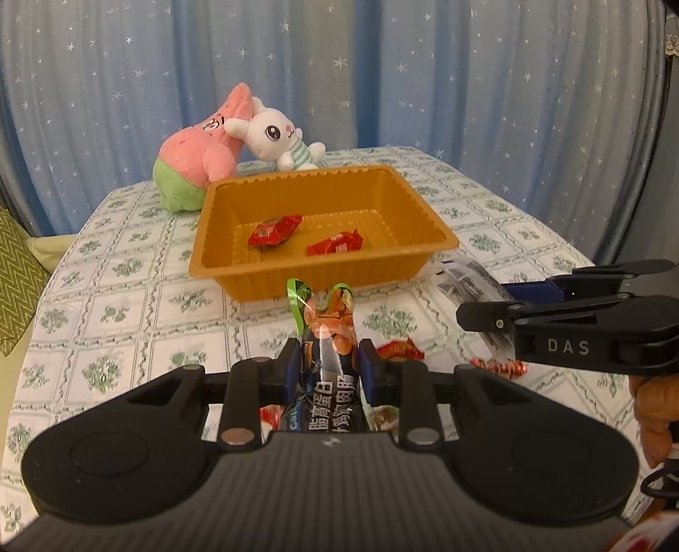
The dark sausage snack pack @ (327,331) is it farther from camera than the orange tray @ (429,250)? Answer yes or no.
no
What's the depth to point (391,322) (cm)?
30.8 cm
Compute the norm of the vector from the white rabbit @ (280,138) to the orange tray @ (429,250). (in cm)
33.5 cm
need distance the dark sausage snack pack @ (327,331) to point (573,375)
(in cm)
27.2 cm
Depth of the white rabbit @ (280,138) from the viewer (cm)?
49.8 cm
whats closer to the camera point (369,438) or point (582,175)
point (369,438)
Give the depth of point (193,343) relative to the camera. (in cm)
28.3 cm
